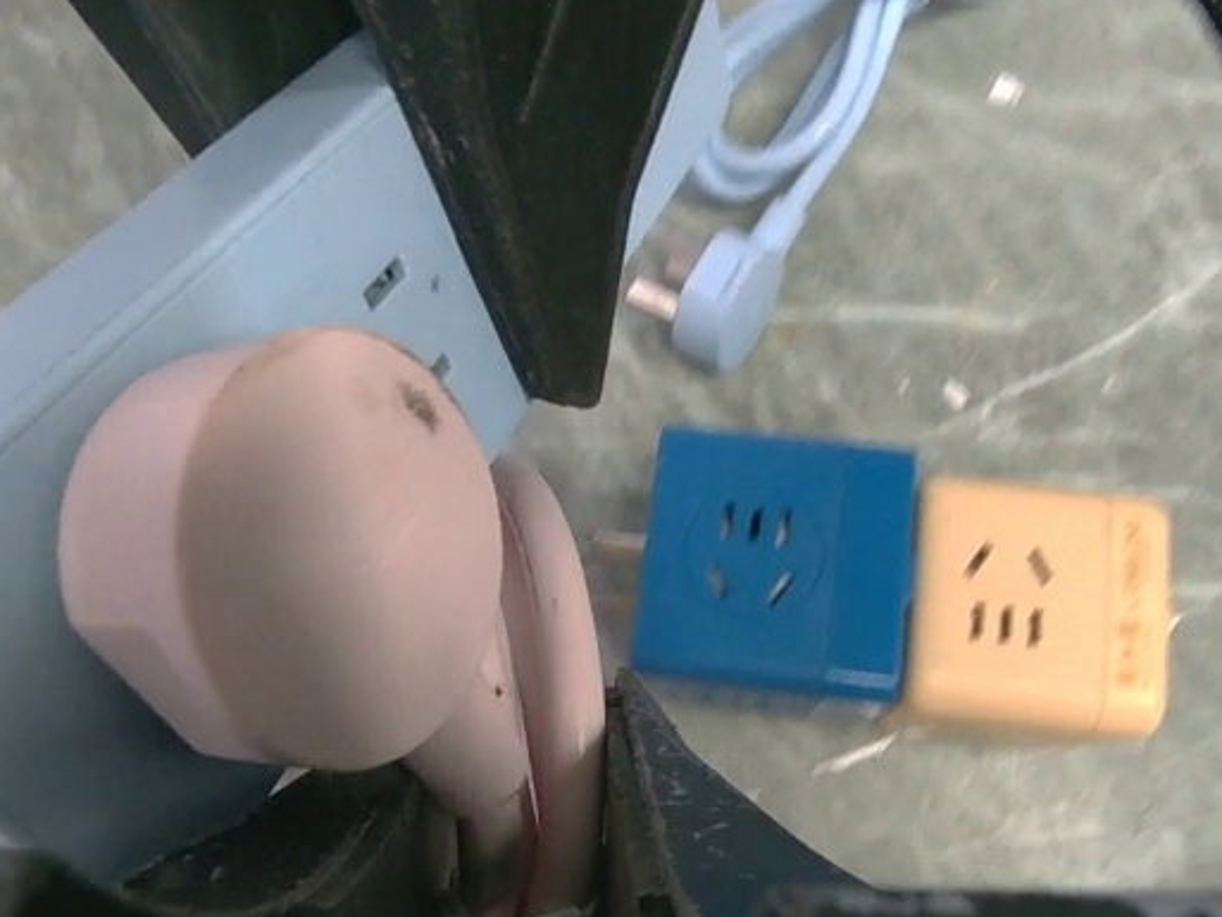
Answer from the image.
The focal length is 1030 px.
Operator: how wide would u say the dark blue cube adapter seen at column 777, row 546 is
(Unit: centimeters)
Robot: 6.0 centimeters.
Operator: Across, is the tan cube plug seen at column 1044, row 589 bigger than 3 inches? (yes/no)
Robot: No.
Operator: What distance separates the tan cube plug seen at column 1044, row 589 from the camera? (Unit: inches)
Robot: 9.1 inches.
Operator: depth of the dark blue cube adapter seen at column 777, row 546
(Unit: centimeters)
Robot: 22.9 centimeters.
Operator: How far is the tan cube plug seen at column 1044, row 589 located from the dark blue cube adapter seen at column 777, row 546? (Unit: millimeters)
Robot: 62 millimeters.
